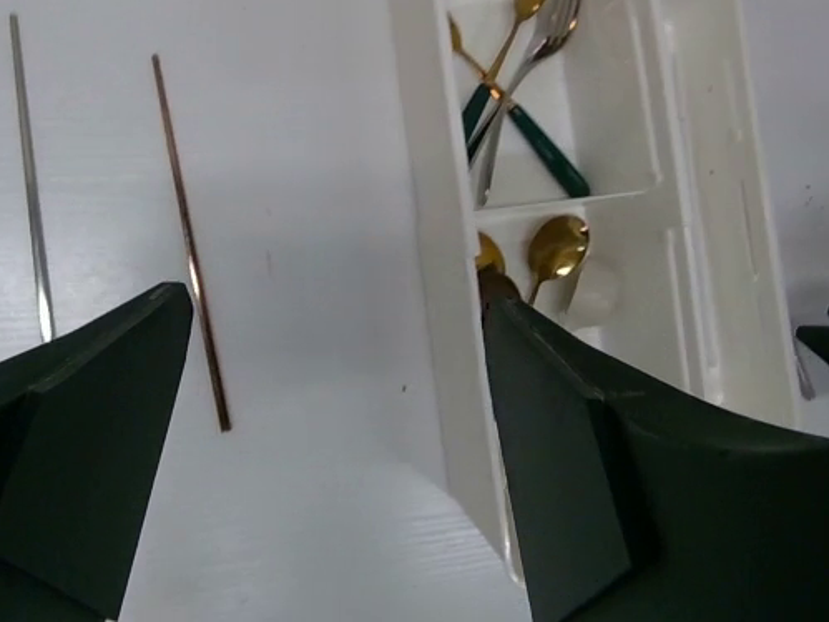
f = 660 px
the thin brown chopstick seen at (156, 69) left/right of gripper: left
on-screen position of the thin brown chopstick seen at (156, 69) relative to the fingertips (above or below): above
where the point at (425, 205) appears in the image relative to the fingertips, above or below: above
